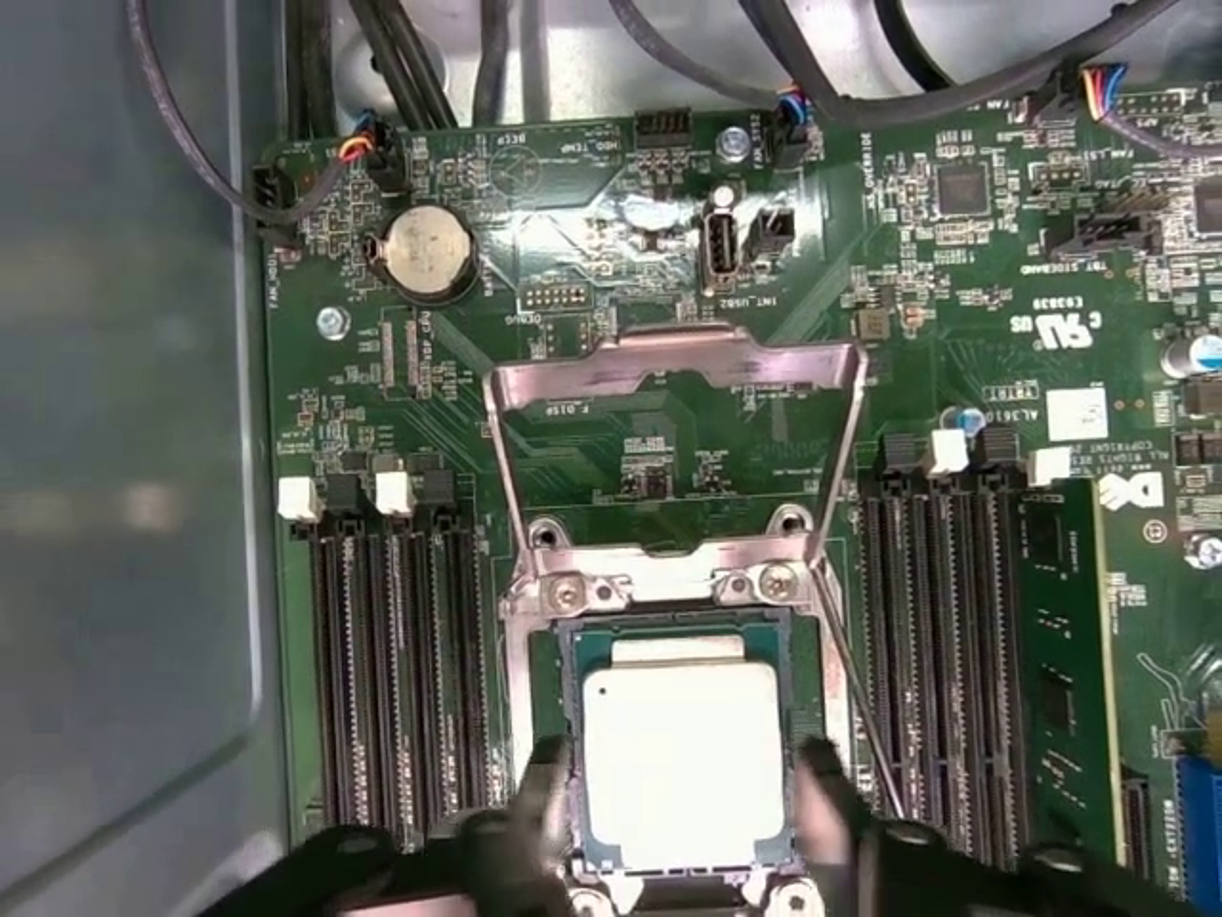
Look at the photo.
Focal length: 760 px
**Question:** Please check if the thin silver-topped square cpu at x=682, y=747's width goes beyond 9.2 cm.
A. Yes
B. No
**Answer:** B

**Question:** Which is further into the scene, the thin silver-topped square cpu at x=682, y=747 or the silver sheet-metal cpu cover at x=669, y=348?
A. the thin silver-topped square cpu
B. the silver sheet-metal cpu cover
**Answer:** A

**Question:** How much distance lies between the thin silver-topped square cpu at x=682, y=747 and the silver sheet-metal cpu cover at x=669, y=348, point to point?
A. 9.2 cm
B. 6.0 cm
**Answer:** A

